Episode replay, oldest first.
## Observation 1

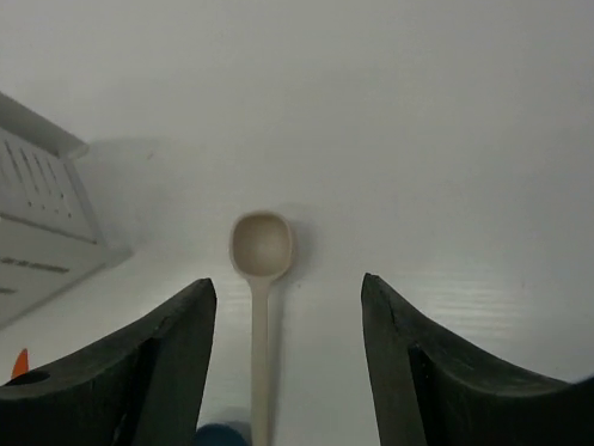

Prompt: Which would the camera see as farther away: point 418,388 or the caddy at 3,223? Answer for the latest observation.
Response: caddy at 3,223

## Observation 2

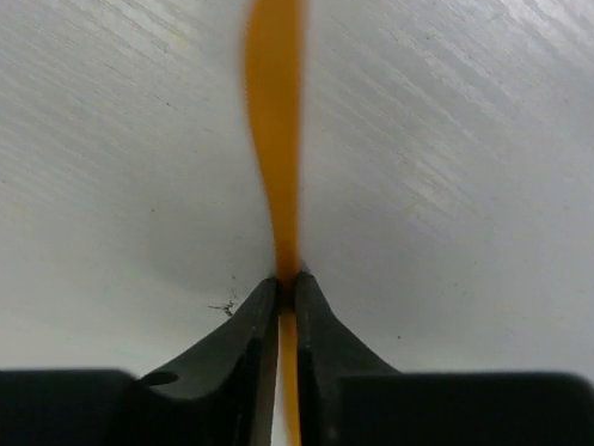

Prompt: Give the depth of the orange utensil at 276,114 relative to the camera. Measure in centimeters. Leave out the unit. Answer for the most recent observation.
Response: 11.5

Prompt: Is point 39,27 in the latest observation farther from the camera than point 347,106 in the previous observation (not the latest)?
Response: no

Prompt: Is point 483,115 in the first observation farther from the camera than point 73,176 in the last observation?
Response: yes

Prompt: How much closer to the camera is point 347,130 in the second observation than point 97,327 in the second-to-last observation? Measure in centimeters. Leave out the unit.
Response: 23.7

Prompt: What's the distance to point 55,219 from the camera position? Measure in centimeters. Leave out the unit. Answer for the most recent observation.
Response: 13.5

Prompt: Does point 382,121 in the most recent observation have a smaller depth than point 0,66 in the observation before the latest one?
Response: yes

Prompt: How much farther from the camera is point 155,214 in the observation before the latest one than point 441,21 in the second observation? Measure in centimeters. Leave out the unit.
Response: 26.2

